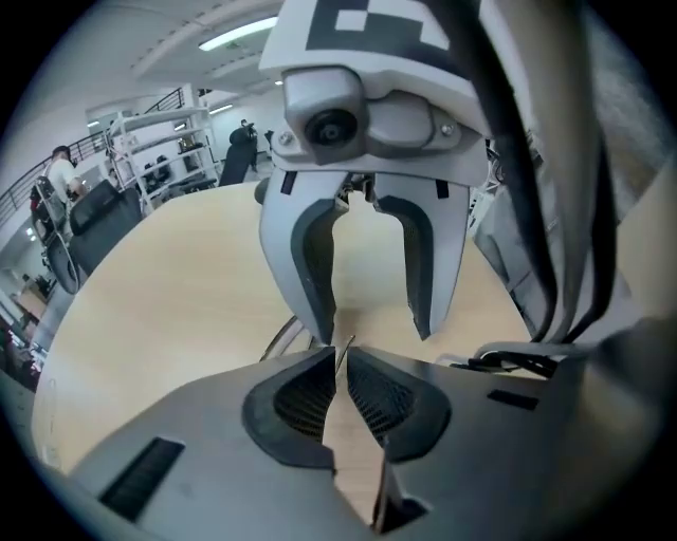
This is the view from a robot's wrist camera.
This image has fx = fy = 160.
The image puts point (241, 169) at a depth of 0.98 m.
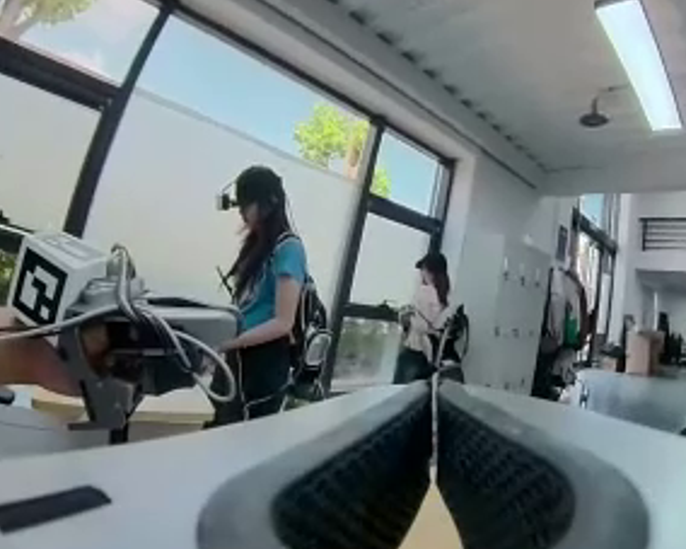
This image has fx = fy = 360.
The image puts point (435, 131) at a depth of 2.65 m.
